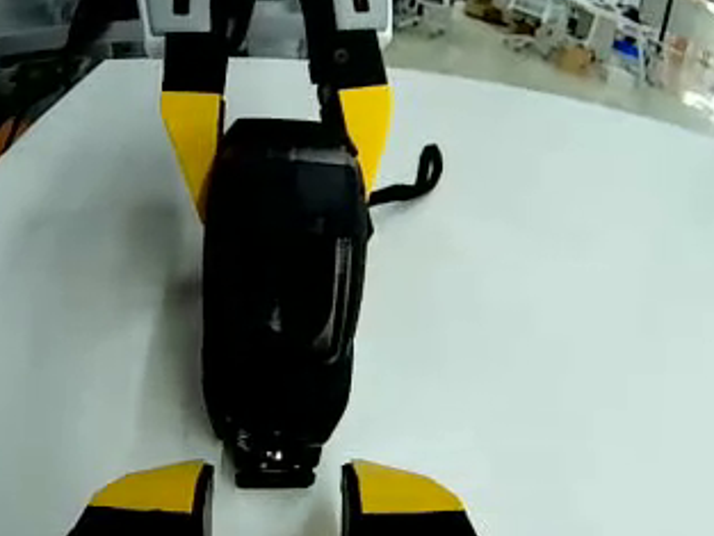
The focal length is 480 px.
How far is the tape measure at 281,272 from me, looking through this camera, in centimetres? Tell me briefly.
The distance between the lens and the tape measure at 281,272 is 12.5 cm.
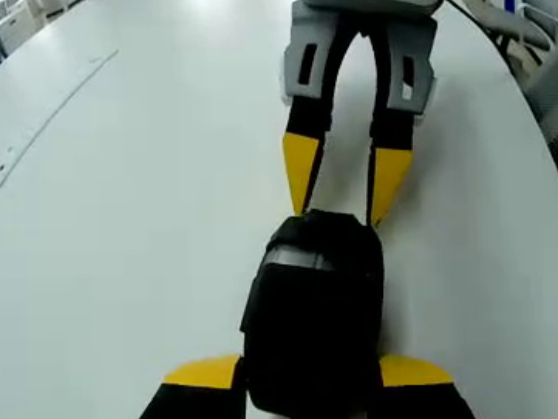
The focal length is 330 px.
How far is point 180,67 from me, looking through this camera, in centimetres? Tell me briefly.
The distance between the lens and point 180,67 is 36.7 cm.
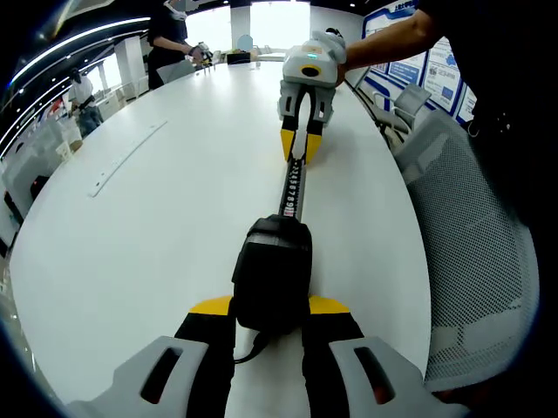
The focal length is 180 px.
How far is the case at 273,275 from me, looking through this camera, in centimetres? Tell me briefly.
The distance between the lens and the case at 273,275 is 9.2 cm.
